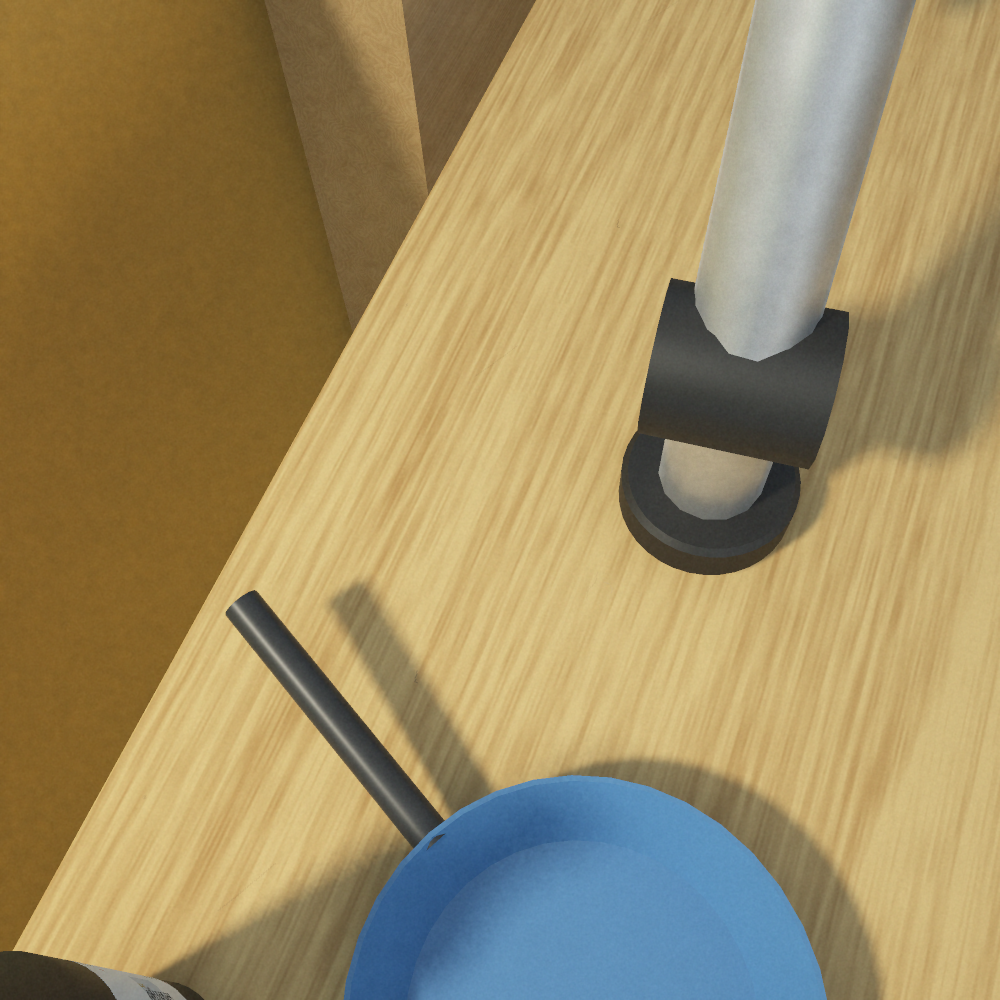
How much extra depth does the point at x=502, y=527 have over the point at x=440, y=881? 0.118 metres
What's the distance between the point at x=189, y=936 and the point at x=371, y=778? 0.138 metres
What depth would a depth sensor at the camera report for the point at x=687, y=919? 0.594 metres
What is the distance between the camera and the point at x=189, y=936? 0.605 metres
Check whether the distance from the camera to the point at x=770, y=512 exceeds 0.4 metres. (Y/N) Y
